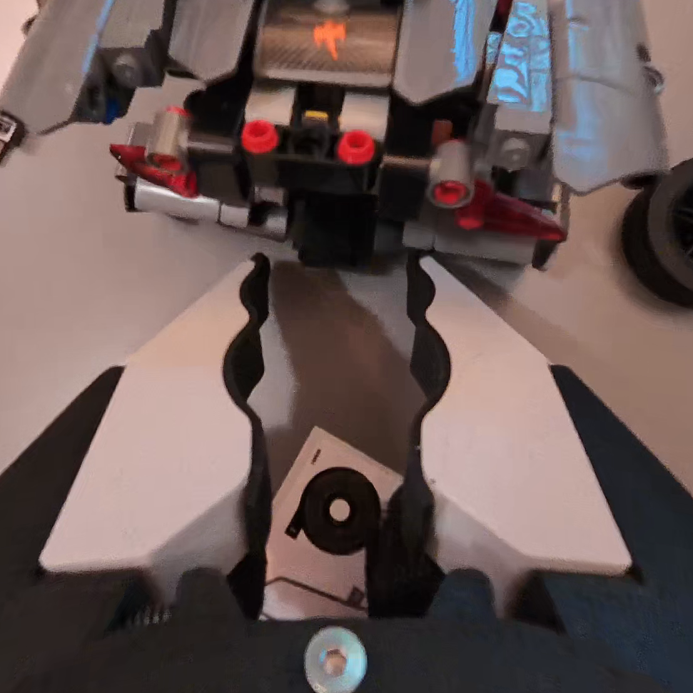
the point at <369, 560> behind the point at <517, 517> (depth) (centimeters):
8.1
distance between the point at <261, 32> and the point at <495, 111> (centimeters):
4.1
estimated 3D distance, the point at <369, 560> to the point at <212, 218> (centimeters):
10.6
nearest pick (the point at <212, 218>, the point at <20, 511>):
point at <20, 511>
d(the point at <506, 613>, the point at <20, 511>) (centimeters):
6.6
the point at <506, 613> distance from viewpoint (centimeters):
7.0
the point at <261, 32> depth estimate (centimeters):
8.0
